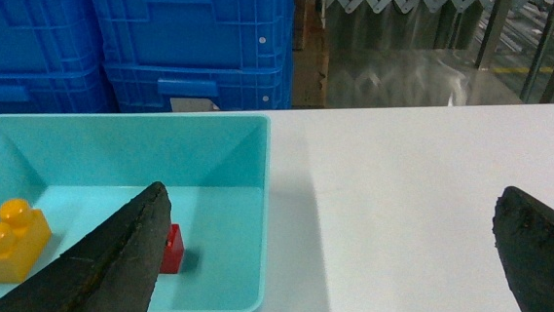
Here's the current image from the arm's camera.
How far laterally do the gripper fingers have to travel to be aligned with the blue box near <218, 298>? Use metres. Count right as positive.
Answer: -0.060
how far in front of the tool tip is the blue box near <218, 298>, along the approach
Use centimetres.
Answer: 15.1
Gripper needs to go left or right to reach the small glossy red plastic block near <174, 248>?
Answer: left
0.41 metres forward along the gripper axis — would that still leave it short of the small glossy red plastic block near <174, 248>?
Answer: no
